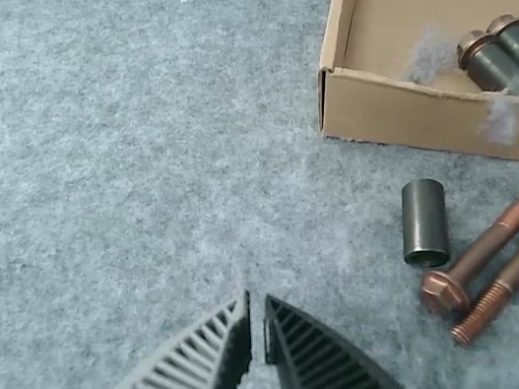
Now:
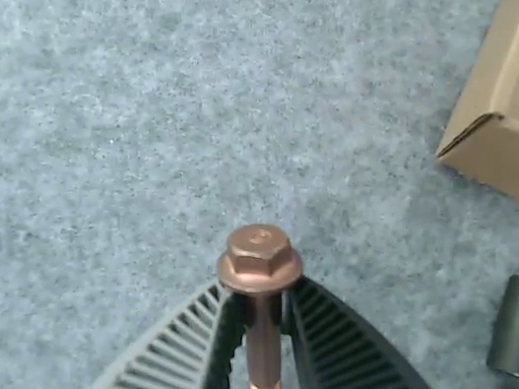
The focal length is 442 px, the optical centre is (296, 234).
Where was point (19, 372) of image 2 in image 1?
[23, 368]
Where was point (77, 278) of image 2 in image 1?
[62, 285]
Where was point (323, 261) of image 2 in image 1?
[253, 224]
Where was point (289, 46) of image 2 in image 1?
[200, 97]
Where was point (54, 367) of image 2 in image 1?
[51, 357]
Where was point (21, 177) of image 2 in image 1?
[15, 227]
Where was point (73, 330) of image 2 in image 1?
[64, 325]
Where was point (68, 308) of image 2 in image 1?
[58, 310]
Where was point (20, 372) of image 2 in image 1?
[24, 368]
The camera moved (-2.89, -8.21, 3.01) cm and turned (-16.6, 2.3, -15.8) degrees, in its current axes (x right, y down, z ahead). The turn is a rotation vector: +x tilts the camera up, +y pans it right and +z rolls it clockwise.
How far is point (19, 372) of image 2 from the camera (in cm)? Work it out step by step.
Match in image 1: (23, 368)
Lens distortion: small
Without the rotation = (23, 368) rotated by (16.6, -2.3, 15.8) degrees = (-5, 158)
Disparity in y = 158 - 372 = -214 px
Pixels from centre = 158 - 234 = -76 px
Depth = (focal length * move down - pixels from centre * move ahead) / disparity = (442 * (-8.21) - (-76) * 3.01) / (-214) = (-3628.82 - (-228.76)) / (-214) = -3400.06 / (-214) = 15.9 cm
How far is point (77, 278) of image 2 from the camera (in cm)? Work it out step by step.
Match in image 1: (62, 285)
Lens distortion: small
Without the rotation = (62, 285) rotated by (16.6, -2.3, 15.8) degrees = (44, 85)
Disparity in y = 85 - 278 = -193 px
Pixels from centre = 85 - 234 = -149 px
Depth = (focal length * move down - pixels from centre * move ahead) / disparity = (442 * (-8.21) - (-149) * 3.01) / (-193) = (-3628.82 - (-448.49)) / (-193) = -3180.33 / (-193) = 16.5 cm
